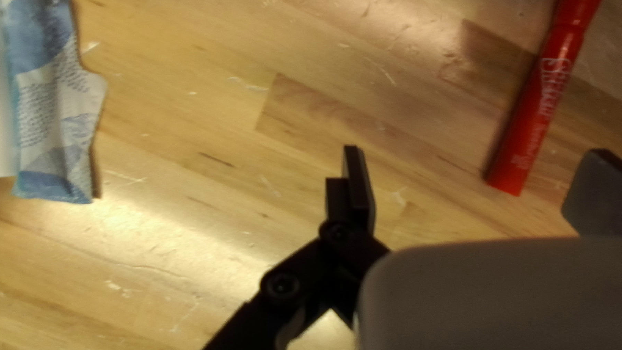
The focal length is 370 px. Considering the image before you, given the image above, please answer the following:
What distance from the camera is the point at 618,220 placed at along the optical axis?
0.118 metres

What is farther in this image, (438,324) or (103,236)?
(103,236)

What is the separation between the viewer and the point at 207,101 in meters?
0.197

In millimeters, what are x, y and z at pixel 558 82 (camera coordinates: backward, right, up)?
(-193, 131, 49)

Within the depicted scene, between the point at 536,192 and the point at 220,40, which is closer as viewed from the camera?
the point at 220,40

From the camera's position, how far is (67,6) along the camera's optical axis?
0.592ft

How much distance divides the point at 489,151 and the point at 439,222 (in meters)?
0.050

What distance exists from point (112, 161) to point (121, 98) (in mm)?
35

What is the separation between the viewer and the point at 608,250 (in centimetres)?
7.6

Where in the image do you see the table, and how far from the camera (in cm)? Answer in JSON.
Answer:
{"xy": [216, 261], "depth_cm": 21.2}

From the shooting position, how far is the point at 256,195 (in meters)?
0.207

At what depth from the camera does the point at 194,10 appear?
0.619 ft

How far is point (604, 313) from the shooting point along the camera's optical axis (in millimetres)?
64

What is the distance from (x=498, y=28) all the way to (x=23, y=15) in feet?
0.779

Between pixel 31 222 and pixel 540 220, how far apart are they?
293mm

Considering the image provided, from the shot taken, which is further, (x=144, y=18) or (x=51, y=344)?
(x=51, y=344)

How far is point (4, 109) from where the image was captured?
0.171 m

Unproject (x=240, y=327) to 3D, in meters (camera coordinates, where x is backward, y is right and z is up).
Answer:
(-0.086, -0.017, -0.036)
